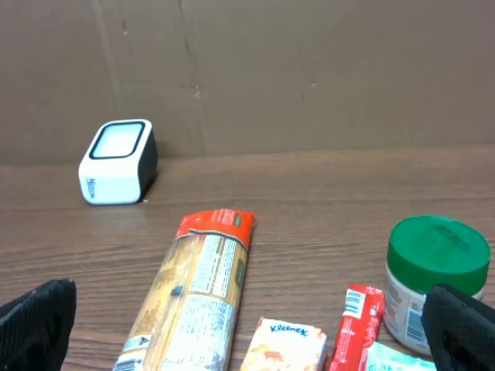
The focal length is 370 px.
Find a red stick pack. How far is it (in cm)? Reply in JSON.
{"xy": [358, 333], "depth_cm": 28.3}
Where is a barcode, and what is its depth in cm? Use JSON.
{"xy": [356, 297], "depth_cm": 31.4}
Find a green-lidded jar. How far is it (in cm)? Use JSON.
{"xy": [438, 252], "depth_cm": 25.0}
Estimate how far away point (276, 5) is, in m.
0.539
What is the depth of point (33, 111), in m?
0.667
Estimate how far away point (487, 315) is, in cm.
7.2
